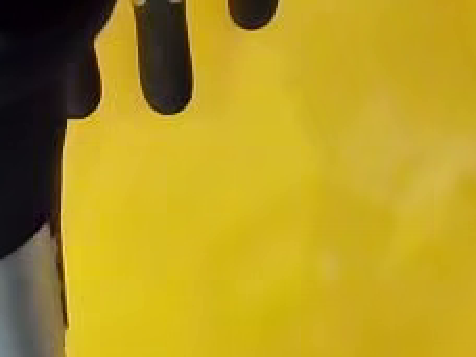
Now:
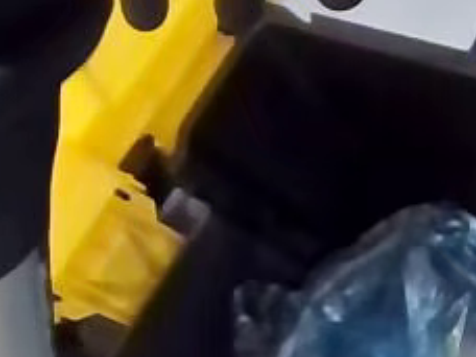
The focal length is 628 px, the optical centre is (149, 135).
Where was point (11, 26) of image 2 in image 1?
on the gripper
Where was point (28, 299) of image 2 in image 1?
on the gripper
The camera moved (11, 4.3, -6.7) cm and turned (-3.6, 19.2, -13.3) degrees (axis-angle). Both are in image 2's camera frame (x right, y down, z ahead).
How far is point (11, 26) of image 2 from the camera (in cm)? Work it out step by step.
In image 1: it moves with the camera, so can't triangulate
Depth by eye ≈ 5.5 cm
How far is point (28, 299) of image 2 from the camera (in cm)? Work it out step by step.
In image 1: it moves with the camera, so can't triangulate
Depth by eye ≈ 7.2 cm
